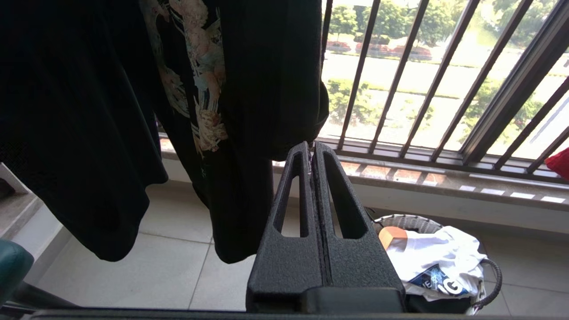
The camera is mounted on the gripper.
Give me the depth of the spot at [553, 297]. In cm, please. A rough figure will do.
About 122 centimetres from the camera.
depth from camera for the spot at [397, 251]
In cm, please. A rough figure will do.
Looks like 80 centimetres.
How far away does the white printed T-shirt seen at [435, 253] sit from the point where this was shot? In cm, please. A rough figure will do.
Somewhere near 78 centimetres.
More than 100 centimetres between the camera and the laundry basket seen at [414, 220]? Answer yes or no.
No.
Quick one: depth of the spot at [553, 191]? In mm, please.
I'd say 1245 millimetres.
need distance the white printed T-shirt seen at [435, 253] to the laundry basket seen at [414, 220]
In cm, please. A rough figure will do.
Roughly 11 centimetres in a straight line.
